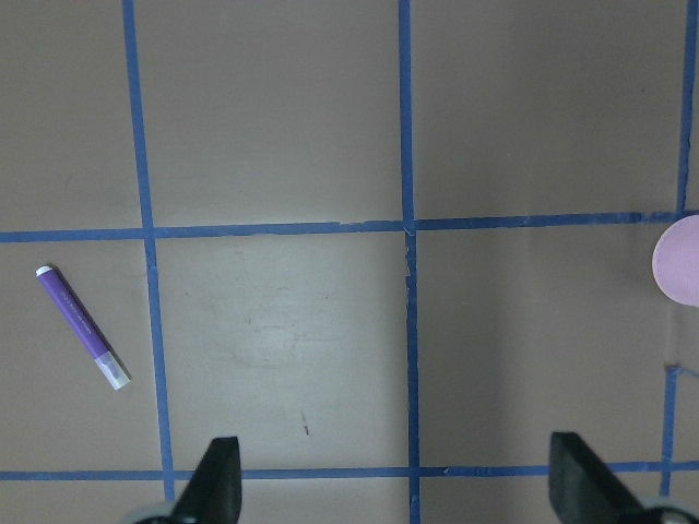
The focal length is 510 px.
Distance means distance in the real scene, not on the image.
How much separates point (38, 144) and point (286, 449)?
0.366 metres

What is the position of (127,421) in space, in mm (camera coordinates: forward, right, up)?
(494, -220, -154)

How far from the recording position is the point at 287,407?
1.599 ft

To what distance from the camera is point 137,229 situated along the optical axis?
0.468 meters

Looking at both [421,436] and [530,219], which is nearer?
[530,219]

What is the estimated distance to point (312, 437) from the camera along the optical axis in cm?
49.0

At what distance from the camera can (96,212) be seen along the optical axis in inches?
18.40

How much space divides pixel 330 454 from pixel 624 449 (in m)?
0.281

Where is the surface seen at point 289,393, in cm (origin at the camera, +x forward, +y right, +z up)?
(48.5, -6.0, -12.4)

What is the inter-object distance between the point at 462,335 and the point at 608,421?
0.163 meters

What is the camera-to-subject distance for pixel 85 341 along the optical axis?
47.3 cm

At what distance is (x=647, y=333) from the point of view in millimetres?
466

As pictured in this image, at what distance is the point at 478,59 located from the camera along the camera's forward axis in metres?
0.439

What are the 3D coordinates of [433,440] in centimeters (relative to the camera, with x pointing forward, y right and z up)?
(48.7, 7.7, -17.0)

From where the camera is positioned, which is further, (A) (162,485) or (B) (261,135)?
(A) (162,485)

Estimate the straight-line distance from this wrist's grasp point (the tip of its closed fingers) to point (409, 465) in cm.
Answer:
36.1

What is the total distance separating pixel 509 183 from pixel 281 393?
288mm

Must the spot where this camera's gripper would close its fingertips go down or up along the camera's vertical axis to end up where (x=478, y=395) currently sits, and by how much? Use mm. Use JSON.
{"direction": "down", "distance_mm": 67}

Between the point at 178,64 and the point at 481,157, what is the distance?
0.919ft

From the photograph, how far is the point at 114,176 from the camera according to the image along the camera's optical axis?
0.463m

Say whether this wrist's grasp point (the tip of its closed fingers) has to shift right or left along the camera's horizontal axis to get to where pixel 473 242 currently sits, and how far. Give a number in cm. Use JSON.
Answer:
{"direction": "right", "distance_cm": 9.8}

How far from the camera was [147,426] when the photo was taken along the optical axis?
19.45 inches

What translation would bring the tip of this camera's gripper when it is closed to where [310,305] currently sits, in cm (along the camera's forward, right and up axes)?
(31.3, -5.1, 1.9)

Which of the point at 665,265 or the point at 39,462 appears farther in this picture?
the point at 39,462

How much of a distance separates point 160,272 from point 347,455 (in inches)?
9.87
